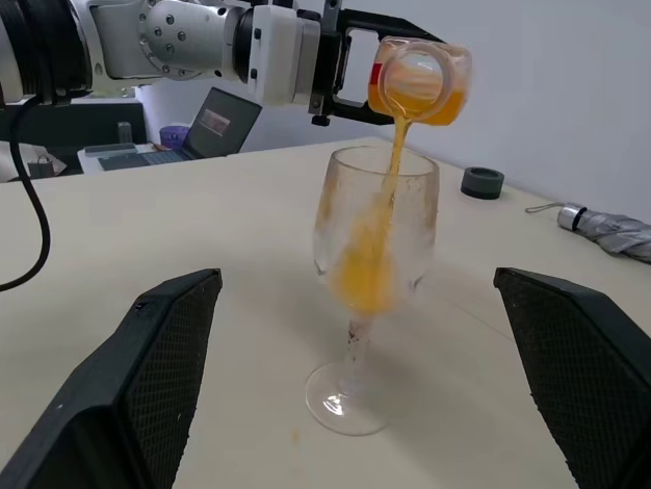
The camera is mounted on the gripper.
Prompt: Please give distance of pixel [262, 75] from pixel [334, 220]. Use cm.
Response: The distance is about 9.3 cm.

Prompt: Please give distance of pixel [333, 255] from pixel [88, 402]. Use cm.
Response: The distance is about 18.1 cm.

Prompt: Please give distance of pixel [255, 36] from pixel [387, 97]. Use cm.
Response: The distance is about 8.3 cm.

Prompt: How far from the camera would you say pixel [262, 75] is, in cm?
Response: Close to 23.2 cm.

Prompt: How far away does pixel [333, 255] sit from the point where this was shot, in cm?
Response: The depth is 23.2 cm.

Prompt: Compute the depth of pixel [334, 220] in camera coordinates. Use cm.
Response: Estimated at 22.4 cm.

